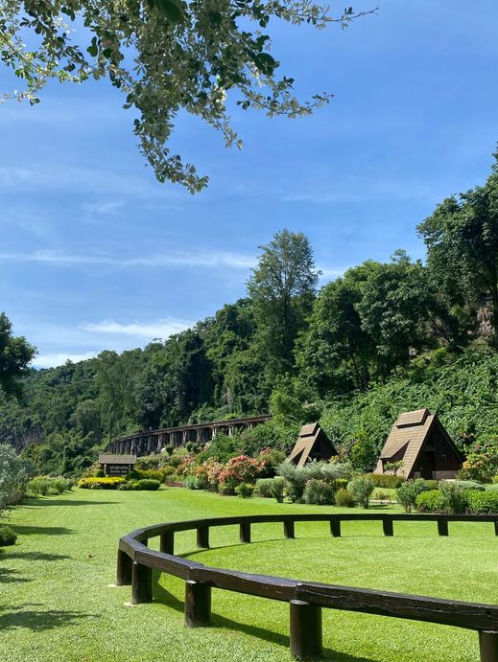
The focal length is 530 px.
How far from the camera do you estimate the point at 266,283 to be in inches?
2510

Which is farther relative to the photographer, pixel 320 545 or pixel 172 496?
pixel 172 496

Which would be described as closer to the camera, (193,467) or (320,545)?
(320,545)

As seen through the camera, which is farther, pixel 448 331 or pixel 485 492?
pixel 448 331

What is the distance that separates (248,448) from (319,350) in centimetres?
1258

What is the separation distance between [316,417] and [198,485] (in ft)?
40.6

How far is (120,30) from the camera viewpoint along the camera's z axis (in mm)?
4140

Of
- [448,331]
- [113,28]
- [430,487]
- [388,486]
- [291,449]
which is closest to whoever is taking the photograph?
[113,28]

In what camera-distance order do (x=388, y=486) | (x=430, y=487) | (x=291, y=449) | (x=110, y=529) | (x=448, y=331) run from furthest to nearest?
(x=448, y=331) → (x=291, y=449) → (x=388, y=486) → (x=430, y=487) → (x=110, y=529)

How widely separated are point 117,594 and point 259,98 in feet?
20.3

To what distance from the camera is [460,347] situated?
43.0m

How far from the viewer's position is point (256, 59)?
4.02 metres

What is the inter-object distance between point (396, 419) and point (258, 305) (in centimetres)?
3197

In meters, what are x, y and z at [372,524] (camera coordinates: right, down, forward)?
(3.71, 5.83, 15.87)

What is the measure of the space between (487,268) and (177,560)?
38.9 m

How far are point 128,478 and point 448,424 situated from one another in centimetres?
2785

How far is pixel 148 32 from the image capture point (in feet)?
13.3

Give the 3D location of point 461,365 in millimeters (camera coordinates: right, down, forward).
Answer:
(14397, 2375, 36426)

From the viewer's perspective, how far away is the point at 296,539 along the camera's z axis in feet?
39.5

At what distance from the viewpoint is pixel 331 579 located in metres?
7.49

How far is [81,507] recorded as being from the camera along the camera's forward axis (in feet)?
76.6

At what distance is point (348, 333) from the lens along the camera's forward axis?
166ft

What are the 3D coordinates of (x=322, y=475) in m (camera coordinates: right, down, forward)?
(3.62, 7.14, 25.94)
